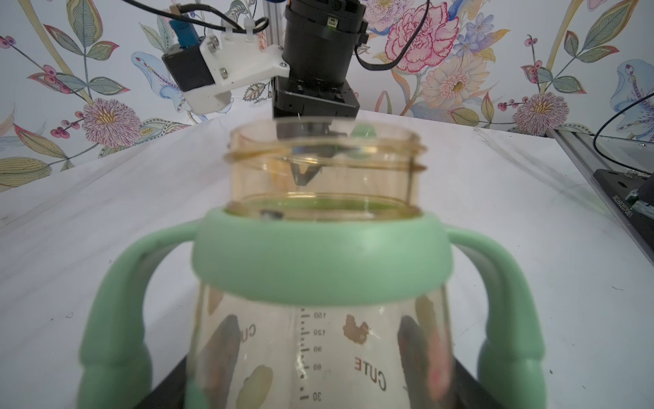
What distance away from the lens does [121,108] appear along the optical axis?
0.437 metres

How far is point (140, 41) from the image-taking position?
0.439m

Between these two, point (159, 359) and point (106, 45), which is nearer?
point (159, 359)

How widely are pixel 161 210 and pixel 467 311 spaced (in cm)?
32.5

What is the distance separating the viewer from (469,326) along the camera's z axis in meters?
0.167

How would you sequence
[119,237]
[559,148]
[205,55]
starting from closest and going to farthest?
[205,55], [119,237], [559,148]

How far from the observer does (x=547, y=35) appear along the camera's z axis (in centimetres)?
44.4

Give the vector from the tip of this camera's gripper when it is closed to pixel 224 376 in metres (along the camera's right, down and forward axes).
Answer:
(-0.023, -0.012, -0.042)

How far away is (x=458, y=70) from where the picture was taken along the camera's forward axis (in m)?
0.533

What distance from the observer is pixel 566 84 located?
0.461m

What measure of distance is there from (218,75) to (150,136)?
1.382 ft

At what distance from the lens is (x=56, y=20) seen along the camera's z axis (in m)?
0.344

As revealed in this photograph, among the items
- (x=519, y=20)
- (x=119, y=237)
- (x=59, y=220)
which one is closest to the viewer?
(x=119, y=237)

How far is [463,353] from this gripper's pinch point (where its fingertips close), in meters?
0.119

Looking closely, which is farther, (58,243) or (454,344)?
(58,243)

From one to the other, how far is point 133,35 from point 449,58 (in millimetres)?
658

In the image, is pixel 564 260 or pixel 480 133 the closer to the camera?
pixel 564 260

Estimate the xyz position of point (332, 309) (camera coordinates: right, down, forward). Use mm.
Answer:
(2, 22, 48)

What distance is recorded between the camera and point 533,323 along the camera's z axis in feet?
0.221

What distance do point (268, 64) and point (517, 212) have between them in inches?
12.32

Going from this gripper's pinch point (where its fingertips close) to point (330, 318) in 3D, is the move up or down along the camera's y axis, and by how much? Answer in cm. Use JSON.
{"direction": "up", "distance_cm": 2.7}

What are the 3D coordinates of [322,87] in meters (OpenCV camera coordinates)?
(-0.001, -0.084, 0.182)

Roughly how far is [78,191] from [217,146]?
192mm

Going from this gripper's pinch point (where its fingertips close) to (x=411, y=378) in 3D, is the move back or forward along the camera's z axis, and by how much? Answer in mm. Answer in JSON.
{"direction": "back", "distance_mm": 37}

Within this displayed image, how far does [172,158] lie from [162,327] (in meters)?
0.294

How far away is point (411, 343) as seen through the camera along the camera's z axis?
2.46 inches

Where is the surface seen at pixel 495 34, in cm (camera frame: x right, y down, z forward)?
(36.0, -32.4, 47.8)
